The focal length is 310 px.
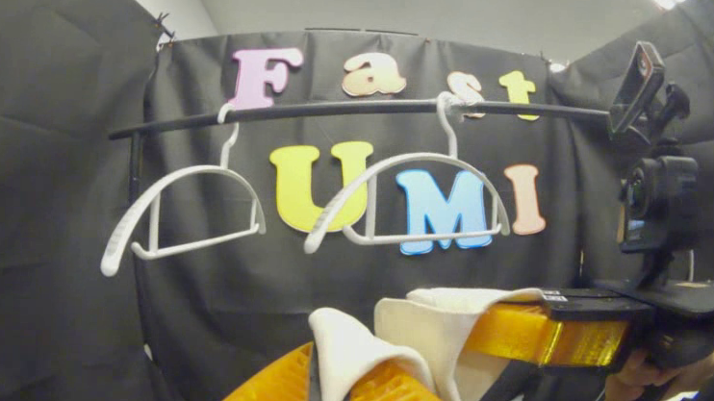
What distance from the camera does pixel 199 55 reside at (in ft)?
3.334

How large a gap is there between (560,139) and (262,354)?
1461mm

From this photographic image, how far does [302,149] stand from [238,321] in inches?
26.28

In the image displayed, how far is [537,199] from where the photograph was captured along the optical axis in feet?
3.364

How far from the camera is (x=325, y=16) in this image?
2267mm

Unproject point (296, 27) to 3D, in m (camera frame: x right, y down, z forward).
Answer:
(-0.529, -1.840, 2.422)

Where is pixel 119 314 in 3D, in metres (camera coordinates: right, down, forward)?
(-0.718, 0.421, 0.682)

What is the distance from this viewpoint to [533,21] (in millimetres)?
1803

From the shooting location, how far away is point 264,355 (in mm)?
871

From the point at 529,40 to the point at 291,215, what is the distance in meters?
2.636

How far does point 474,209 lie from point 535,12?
2.107 meters

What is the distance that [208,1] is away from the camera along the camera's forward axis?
2.000m

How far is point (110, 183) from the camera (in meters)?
0.746

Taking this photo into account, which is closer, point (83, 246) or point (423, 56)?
point (83, 246)

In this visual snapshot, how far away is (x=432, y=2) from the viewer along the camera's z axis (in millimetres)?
1923

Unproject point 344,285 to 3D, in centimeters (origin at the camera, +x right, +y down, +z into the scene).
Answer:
(-3.4, 30.2, 93.2)

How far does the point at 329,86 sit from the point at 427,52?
1.579 ft

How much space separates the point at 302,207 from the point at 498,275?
73.1 cm

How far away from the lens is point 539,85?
1.163 metres

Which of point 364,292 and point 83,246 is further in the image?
point 364,292
